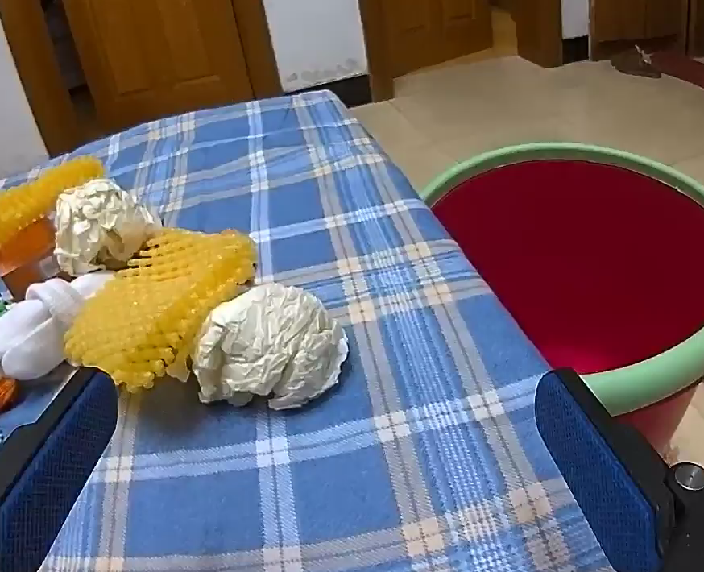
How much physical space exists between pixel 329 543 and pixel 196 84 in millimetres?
2128

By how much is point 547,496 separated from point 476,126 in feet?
5.509

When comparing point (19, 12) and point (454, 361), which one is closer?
point (454, 361)

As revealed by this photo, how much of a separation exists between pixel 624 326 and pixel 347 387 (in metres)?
0.330

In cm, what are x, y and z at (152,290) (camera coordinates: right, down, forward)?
(-8.3, 0.3, 19.7)

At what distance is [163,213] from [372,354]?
210mm

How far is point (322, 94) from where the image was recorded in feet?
1.595

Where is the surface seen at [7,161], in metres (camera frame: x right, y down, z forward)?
(-1.398, -0.467, 1.625)

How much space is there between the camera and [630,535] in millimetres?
66

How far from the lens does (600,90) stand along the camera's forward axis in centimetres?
179.0

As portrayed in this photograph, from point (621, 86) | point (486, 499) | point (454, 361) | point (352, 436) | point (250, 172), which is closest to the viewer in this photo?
point (486, 499)

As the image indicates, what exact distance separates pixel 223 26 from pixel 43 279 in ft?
6.160

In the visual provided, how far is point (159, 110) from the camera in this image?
2.022m

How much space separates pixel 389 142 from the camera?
1641 millimetres

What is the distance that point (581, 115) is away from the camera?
1.628 meters

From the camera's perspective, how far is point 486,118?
169.8 centimetres

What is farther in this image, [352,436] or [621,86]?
[621,86]

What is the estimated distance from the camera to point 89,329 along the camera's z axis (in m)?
0.197

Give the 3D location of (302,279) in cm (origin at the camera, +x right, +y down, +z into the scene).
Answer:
(-2.6, -0.3, 26.6)

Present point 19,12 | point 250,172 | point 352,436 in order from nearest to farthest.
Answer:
point 352,436
point 250,172
point 19,12

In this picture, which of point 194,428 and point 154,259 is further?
point 154,259

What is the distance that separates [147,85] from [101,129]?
361mm

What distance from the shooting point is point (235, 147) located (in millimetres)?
406
